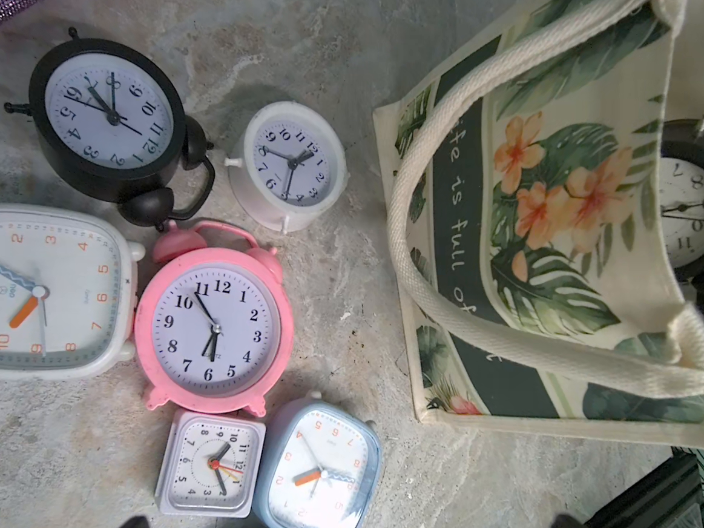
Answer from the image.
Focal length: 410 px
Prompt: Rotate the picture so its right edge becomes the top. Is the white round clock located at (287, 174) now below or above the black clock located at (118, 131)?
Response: above

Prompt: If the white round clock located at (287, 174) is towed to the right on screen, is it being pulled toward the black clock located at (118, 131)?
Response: no

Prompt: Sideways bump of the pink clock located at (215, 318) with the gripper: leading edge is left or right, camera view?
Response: left

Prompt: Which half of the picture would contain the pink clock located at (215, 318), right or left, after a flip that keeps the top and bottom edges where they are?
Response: right

